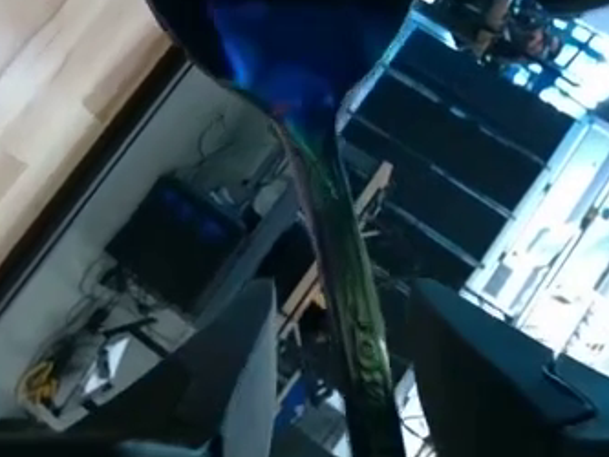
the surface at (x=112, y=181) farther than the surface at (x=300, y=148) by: 7.8 ft.
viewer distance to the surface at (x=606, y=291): 12.5 ft.
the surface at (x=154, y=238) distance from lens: 9.4 ft.
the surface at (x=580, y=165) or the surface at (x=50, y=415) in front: The surface at (x=50, y=415).
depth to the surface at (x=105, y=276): 8.7 ft.
